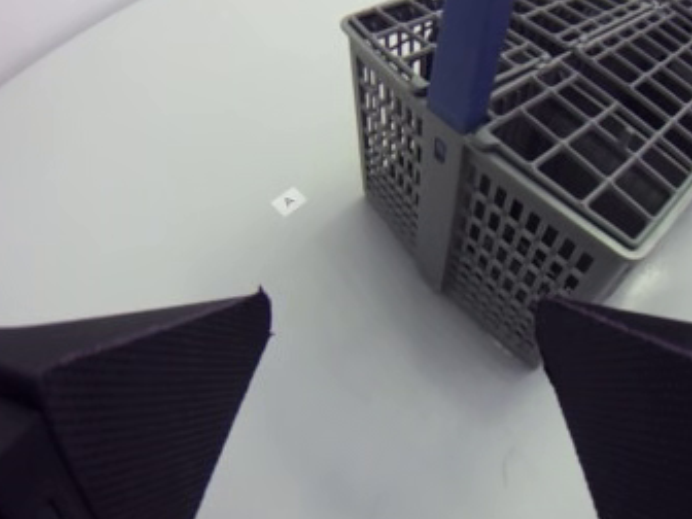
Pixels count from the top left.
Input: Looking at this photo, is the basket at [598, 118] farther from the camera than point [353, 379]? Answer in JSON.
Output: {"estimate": false}
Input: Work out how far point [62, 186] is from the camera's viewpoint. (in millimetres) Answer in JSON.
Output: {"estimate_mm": 306}
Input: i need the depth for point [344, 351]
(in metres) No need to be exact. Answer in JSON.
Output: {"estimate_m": 0.23}
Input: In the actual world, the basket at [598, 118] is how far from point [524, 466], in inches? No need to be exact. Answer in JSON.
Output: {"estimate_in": 6}
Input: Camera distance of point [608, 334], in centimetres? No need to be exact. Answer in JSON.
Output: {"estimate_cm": 7}
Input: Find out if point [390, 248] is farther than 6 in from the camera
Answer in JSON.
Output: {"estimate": true}
